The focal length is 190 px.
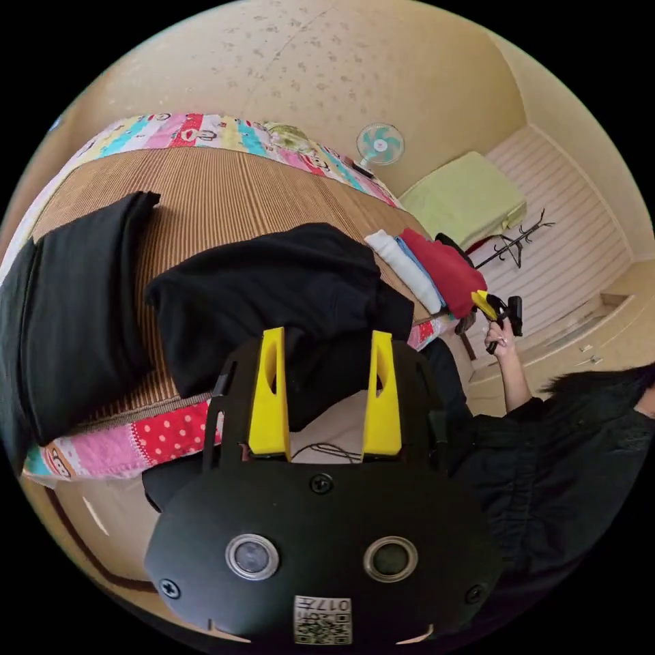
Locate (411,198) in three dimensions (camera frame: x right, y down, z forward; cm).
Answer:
(124.2, -209.6, 236.3)

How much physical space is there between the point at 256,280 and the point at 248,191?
0.449m

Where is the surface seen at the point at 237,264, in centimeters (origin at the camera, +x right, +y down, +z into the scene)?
(-17.9, -13.4, 32.8)

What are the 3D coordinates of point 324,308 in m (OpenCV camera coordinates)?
(-0.013, -0.051, 0.377)

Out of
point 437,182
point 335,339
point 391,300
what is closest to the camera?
point 335,339

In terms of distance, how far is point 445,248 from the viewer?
831mm

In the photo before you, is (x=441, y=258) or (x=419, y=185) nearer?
(x=441, y=258)

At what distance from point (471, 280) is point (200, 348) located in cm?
101.2

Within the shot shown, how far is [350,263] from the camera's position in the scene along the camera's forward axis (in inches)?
18.80

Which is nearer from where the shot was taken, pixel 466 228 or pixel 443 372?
pixel 443 372

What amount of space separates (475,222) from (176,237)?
3101 millimetres

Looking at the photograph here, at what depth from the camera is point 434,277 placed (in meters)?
0.754

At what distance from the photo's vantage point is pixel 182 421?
0.746ft

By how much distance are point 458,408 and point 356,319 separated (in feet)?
1.888

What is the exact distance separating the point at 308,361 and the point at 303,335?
0.171 ft

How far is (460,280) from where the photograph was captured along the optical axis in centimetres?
71.9

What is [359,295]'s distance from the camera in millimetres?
407

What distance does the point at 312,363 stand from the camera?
1.141 ft

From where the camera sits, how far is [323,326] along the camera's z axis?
14.08 inches

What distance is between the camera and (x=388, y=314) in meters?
0.551

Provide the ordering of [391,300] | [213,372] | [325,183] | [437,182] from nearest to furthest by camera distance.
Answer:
[213,372] → [391,300] → [325,183] → [437,182]

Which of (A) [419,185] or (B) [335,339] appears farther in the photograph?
(A) [419,185]

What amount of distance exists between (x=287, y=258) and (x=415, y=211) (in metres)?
2.979
